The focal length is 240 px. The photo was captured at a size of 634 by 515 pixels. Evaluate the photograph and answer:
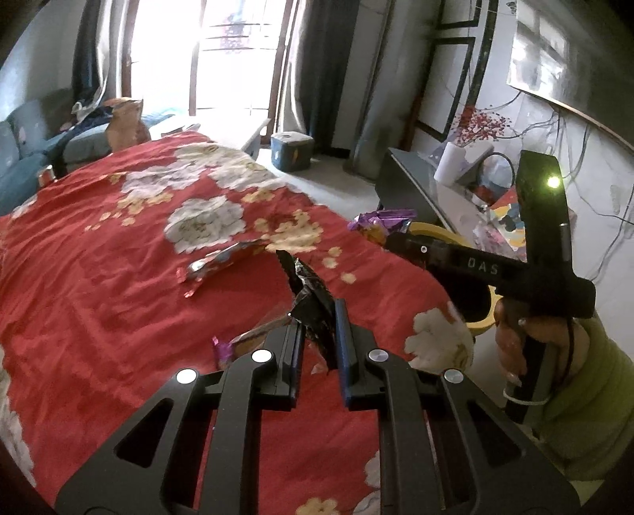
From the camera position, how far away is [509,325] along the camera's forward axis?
0.458 feet

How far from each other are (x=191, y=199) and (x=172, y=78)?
2.347 metres

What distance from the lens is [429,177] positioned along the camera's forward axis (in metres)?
1.005

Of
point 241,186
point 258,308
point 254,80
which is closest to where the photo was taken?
point 258,308

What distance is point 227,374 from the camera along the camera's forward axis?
6.4cm

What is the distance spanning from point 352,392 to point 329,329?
0.040 metres

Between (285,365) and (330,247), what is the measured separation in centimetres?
23.0

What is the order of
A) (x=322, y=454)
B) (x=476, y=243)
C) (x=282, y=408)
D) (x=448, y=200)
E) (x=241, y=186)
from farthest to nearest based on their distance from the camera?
(x=448, y=200) → (x=476, y=243) → (x=241, y=186) → (x=322, y=454) → (x=282, y=408)

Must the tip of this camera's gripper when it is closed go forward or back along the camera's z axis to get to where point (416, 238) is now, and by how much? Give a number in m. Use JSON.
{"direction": "forward", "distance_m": 0.054}

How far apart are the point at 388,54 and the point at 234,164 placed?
1.583 m

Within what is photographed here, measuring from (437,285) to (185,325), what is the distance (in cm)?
28.3

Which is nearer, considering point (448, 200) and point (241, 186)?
point (241, 186)

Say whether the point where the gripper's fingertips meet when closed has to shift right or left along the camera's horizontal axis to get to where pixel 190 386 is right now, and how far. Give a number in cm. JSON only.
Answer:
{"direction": "left", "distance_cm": 3.6}

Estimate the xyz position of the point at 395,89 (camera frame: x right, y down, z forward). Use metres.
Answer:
(0.554, -1.144, 1.382)

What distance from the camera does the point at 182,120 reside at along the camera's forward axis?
1.152 meters

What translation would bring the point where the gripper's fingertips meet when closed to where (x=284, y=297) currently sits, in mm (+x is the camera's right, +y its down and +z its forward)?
(-30, 9, 101)

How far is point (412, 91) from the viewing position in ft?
4.645

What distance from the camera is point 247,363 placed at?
0.069 m

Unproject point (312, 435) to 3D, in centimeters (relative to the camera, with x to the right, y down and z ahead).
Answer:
(-0.3, 13.1, 13.9)

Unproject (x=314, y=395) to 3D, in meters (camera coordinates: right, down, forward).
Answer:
(-0.002, 0.110, 0.164)

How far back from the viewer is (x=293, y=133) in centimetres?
175.4

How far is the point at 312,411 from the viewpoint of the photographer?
15.4 centimetres

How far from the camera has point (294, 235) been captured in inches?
12.01

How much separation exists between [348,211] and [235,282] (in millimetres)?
1294

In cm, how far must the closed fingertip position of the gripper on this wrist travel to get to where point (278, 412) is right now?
8.9

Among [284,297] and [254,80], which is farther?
[254,80]

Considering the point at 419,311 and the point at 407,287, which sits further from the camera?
the point at 407,287
